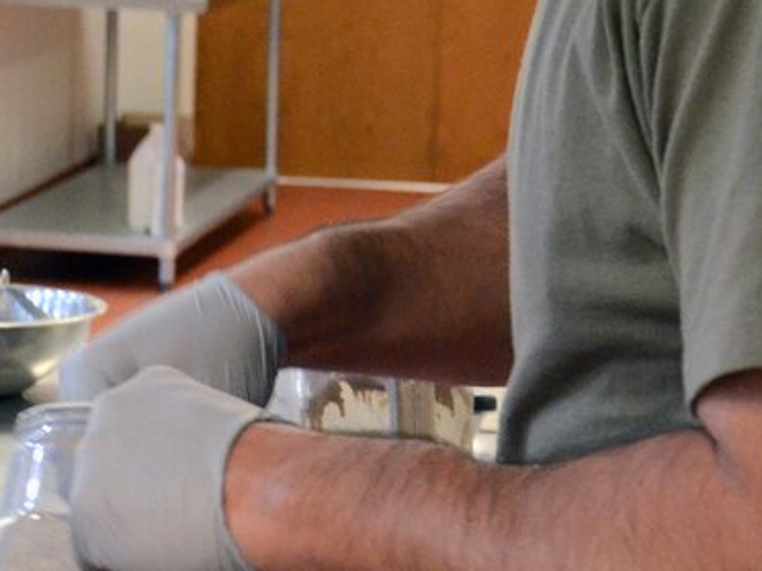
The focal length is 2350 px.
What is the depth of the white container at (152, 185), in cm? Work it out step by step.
Edge pixels: (156, 122), (156, 235)
Physical size ≈ 33.6 cm
Size in the image = 235 - 122 = 113 px
Depth = focal length × physical size / size in the image = 2350 × 33.6 / 113 = 698.8 cm
